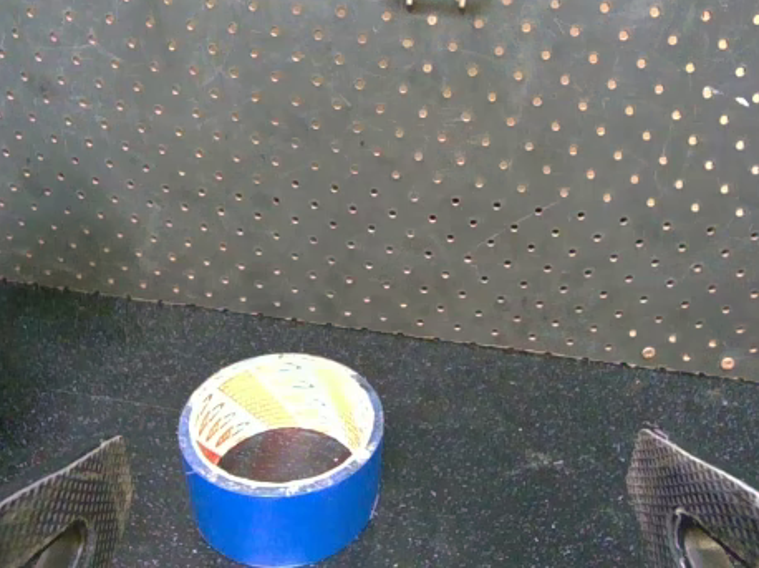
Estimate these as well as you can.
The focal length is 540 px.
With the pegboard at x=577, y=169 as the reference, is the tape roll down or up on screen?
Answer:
down
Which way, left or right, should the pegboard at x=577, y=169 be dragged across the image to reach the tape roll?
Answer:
left
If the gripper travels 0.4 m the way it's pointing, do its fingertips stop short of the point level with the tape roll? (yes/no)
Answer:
No
